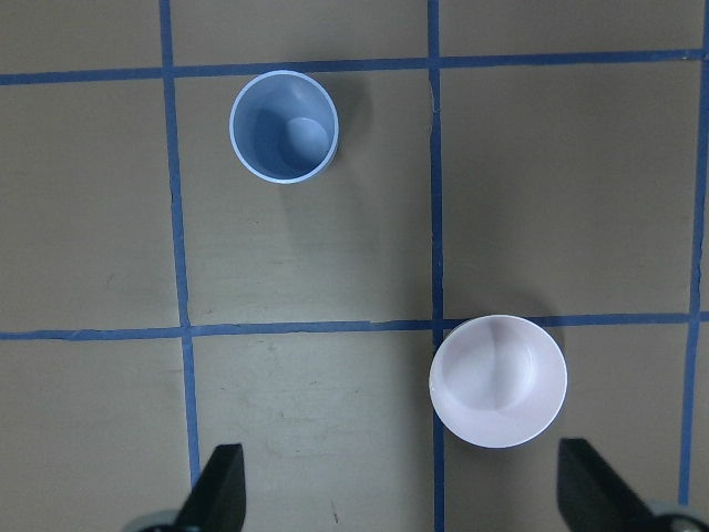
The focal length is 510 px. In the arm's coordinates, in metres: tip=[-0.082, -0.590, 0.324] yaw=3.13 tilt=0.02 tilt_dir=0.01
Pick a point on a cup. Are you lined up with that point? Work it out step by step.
Cup: at (499, 368)
Where the gripper would land: (378, 292)
Error right in the image ≈ 0.114 m
Error up in the image ≈ -0.073 m
Image right, in the arm's axes = (cos(yaw), sin(yaw)) = (cos(3.13), sin(3.13)) = (-1.000, 0.012)
Image up, in the arm's axes = (-sin(yaw), cos(yaw)) = (-0.012, -1.000)
Move = error right · image right + error up · image up = 0.114 · (-1.000, 0.012) + (-0.073) · (-0.012, -1.000) = (-0.113, 0.074) m
Target = tip + move = (-0.082, -0.590) + (-0.113, 0.074) = (-0.195, -0.516) m
Length of the move = √((-0.113)² + 0.074²) = 0.135 m
Lined up (within 0.02 m)? 0.135 ≥ 0.02, so no
